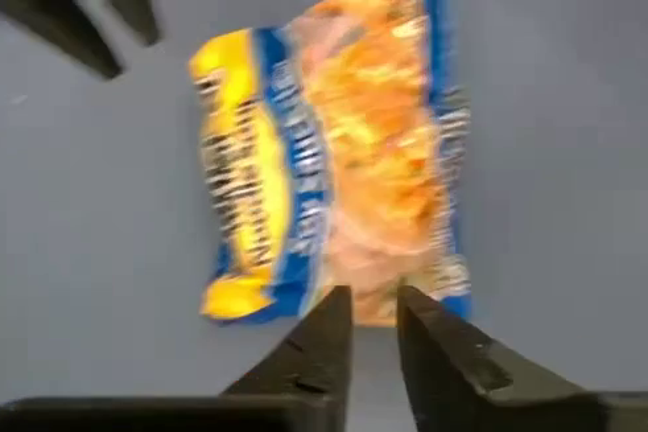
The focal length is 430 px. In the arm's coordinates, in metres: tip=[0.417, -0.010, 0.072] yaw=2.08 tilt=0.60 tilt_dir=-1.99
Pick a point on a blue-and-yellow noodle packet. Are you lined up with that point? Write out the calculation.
Blue-and-yellow noodle packet: at (334, 130)
Spot straight below the gripper: (432, 299)
Error right in the image: about -0.026 m
Error up in the image: about 0.059 m
Image right, in the arm's axes = (cos(yaw), sin(yaw)) = (cos(2.08), sin(2.08)) = (-0.487, 0.873)
Image up, in the arm's axes = (-sin(yaw), cos(yaw)) = (-0.873, -0.487)
Move = error right * image right + error up * image up = -0.026 * (-0.487, 0.873) + 0.059 * (-0.873, -0.487) = (-0.039, -0.051) m
Target = tip + move = (0.417, -0.010) + (-0.039, -0.051) = (0.378, -0.061) m
Length of the move = sqrt((-0.039)^2 + (-0.051)^2) = 0.064 m
Lined up (within 0.02 m)? 0.064 >= 0.02, so no
